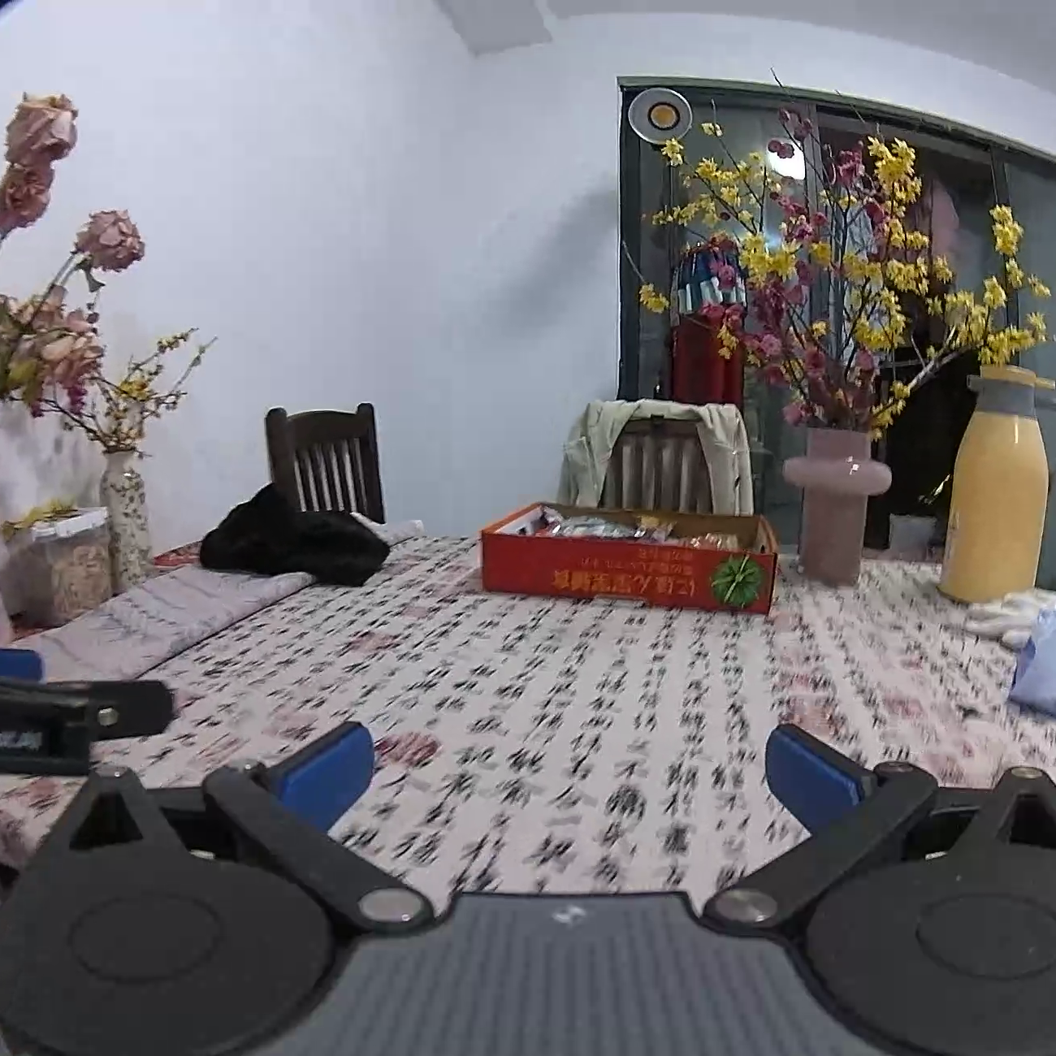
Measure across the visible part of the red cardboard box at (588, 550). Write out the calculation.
True size ≈ 31.6 cm
Endpoints: (481, 541), (776, 566)
Size in the image = √((776 - 481)² + (566 - 541)²) = 296 px
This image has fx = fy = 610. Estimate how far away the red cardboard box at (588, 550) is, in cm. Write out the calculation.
Depth = focal length × true size / size in the image = 610 × 31.6 / 296 = 65.1 cm
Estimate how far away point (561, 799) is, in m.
0.319
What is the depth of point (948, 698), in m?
0.416
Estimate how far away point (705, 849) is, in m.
0.276
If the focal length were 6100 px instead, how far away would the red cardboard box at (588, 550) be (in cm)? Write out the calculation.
Depth = focal length × true size / size in the image = 6100 × 31.6 / 296 = 651.2 cm
